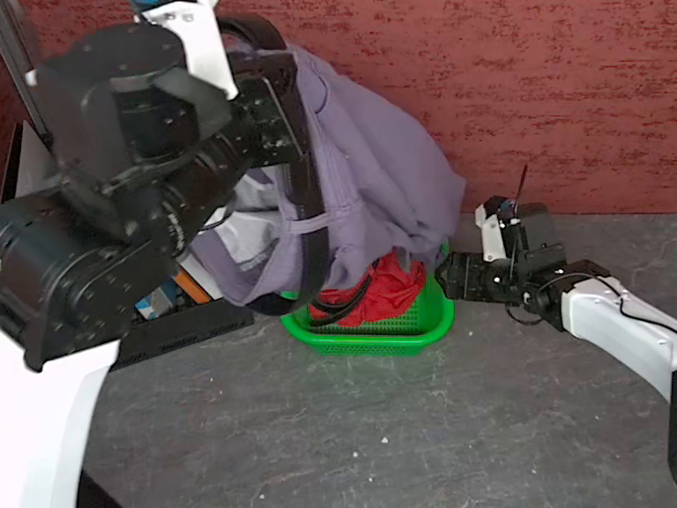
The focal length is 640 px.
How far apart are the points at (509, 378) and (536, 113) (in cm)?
44.8
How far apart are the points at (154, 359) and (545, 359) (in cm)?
63.0
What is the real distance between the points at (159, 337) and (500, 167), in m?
0.668
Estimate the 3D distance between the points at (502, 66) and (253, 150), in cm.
70.5
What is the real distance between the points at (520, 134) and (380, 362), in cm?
47.1
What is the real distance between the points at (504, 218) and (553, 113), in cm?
39.9
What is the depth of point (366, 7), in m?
0.939
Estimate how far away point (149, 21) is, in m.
0.391
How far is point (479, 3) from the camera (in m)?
0.929
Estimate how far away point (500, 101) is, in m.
1.071
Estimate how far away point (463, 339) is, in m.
1.059
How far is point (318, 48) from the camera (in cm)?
98.7
